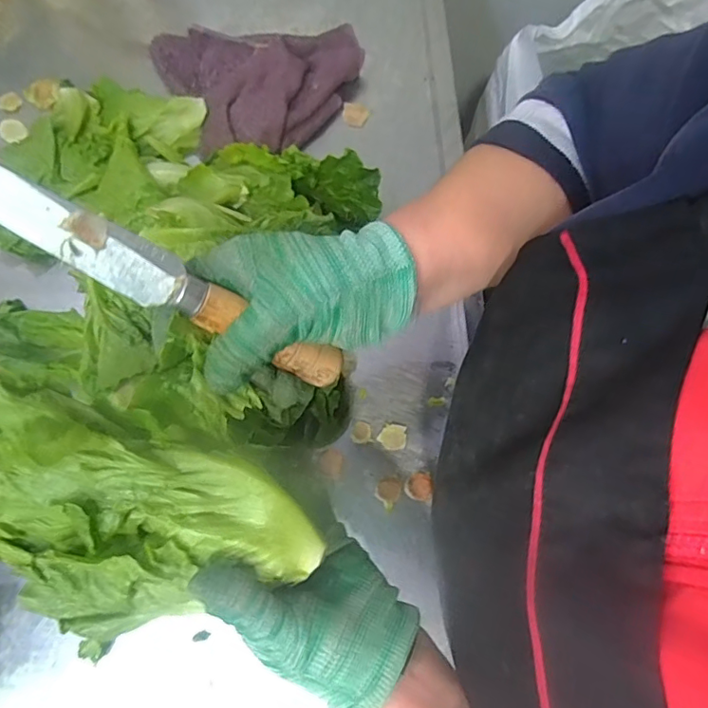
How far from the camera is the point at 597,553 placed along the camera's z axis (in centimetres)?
20.3

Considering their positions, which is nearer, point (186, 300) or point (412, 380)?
point (186, 300)

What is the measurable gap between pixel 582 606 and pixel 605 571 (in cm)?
1.6

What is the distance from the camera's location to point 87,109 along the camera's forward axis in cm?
50.5

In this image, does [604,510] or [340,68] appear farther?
[340,68]

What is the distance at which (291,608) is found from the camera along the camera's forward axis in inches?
9.90

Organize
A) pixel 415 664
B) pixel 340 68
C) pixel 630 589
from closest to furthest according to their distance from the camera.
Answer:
1. pixel 630 589
2. pixel 415 664
3. pixel 340 68

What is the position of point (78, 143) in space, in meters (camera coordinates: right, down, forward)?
(-0.242, -0.185, 0.470)

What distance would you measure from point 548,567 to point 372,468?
25.4 centimetres

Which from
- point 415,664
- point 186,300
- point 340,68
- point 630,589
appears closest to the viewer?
point 630,589

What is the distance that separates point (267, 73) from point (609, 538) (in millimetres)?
477

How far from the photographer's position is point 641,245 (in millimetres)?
211

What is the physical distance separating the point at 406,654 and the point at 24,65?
63.7 centimetres

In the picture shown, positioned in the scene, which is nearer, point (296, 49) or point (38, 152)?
point (38, 152)

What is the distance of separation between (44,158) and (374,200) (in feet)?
0.955

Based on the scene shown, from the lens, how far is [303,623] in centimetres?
25.0

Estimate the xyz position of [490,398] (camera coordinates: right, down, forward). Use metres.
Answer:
(0.069, 0.022, 0.270)

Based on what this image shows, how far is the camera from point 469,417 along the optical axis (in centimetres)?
28.0

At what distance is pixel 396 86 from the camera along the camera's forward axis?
21.49 inches

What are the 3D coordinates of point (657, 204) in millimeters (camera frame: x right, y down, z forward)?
(114, -56, 202)

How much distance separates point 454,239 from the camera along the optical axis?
275 mm

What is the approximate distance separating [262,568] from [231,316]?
119 mm

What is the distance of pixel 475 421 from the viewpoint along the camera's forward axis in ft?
0.903
